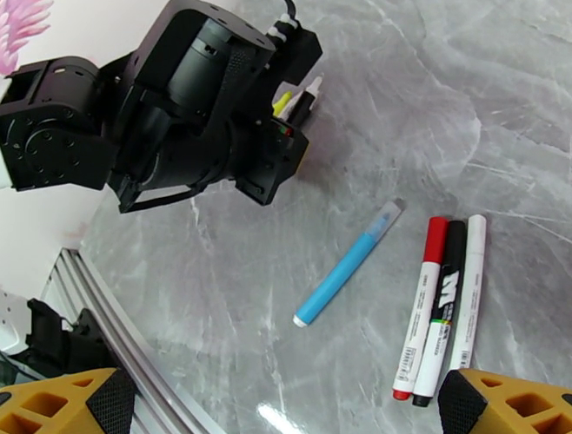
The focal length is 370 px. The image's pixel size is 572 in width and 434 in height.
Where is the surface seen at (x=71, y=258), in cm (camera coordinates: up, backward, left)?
(-8.1, -62.1, 41.7)

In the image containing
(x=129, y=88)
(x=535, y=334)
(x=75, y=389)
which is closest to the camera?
(x=75, y=389)

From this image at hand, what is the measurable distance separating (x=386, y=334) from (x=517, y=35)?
350 millimetres

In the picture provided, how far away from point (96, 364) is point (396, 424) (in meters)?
0.38

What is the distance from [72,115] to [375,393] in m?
0.28

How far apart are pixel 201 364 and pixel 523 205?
1.128 ft

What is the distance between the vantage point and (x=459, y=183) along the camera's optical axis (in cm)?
29.2

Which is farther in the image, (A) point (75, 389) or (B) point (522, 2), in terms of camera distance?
(B) point (522, 2)

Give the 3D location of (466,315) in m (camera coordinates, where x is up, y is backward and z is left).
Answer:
(-0.072, -0.236, -0.131)

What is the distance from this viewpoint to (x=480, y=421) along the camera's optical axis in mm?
68

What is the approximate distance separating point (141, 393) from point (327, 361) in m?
0.25

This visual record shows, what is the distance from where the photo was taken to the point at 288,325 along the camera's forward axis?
32.6cm

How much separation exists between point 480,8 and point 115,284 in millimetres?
628

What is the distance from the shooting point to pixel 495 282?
9.64 inches

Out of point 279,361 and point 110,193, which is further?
point 110,193

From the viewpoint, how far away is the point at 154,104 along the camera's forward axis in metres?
0.19

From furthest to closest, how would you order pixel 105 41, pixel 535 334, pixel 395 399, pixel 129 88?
pixel 105 41, pixel 395 399, pixel 535 334, pixel 129 88

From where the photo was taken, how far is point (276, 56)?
27.1cm

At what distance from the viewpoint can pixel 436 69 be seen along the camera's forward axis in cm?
35.0

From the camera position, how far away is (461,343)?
229 millimetres

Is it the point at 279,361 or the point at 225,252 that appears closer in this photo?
the point at 279,361

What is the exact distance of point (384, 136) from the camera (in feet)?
1.16

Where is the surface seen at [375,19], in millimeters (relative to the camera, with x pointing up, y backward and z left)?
(266, -432, -122)
